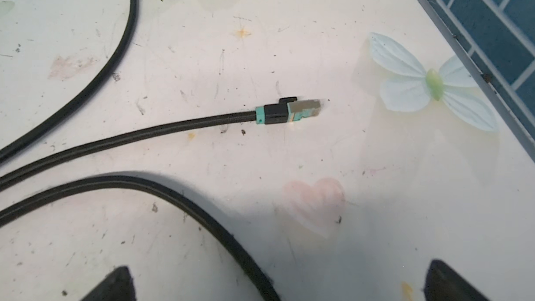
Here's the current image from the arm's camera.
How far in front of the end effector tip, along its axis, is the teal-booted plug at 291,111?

11.1 centimetres

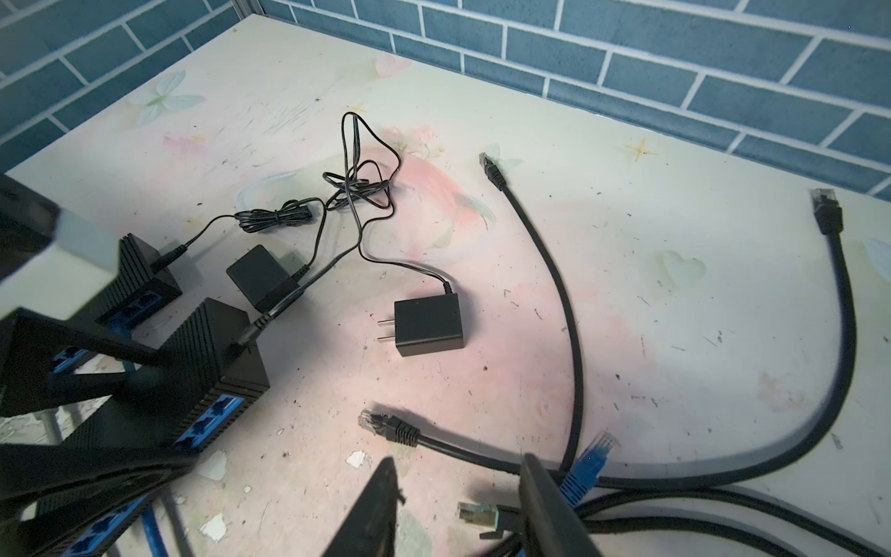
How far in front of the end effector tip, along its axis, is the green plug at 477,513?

5.1 centimetres

